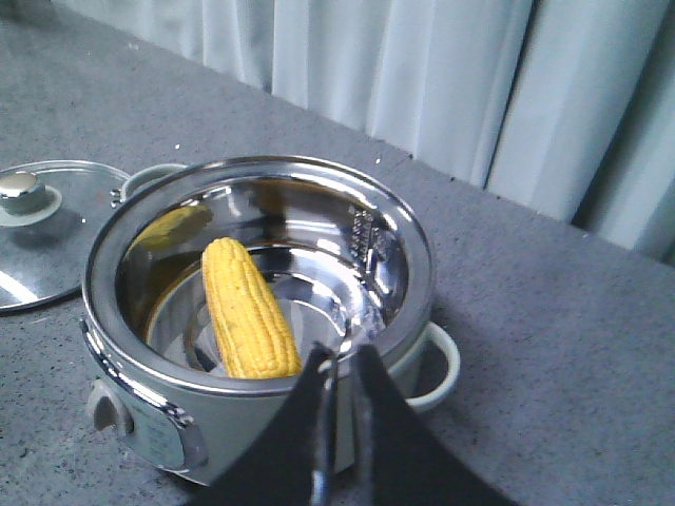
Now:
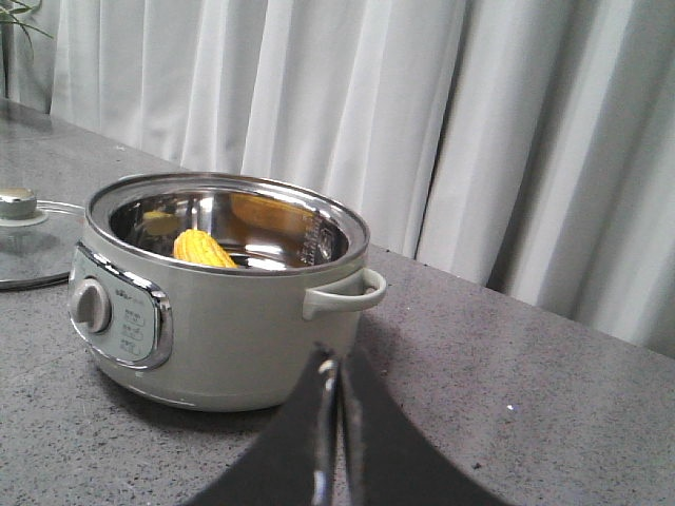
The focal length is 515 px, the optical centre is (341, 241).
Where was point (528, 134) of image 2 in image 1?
[648, 34]
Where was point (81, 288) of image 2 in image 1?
[94, 392]
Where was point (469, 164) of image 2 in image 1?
[562, 78]
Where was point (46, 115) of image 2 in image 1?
[49, 2]
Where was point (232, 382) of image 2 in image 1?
hidden
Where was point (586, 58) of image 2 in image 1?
out of view
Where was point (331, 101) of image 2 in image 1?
out of view
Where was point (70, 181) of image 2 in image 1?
[84, 115]
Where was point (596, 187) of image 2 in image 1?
out of view
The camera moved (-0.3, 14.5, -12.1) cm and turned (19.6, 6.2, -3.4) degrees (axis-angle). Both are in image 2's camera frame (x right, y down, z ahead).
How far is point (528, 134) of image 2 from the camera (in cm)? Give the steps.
Match in image 1: (648, 34)
Lens distortion: small
Corrected for the turn = (648, 34) rotated by (-19.6, -6.2, 3.4) degrees = (565, 241)
Shift in y = 241 − 134 = 107 px
Pixels from centre = 241 − 241 = 0 px
Depth = (focal length × move down − pixels from centre × move ahead) ÷ shift = (515 × 14.5 − 0 × (-12.1)) ÷ 107 = (7467.5 − 0) ÷ 107 = 7467.5 ÷ 107 = 69.8 cm
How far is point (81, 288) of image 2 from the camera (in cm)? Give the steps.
Match in image 1: (94, 392)
Lens distortion: small
Corrected for the turn = (94, 392) rotated by (-19.6, -6.2, 3.4) degrees = (-52, 612)
Shift in y = 612 − 288 = 324 px
Pixels from centre = 612 − 241 = 371 px
Depth = (focal length × move down − pixels from centre × move ahead) ÷ shift = (515 × 14.5 − 371 × (-12.1)) ÷ 324 = (7467.5 − (-4489.1)) ÷ 324 = 11956.6 ÷ 324 = 36.9 cm
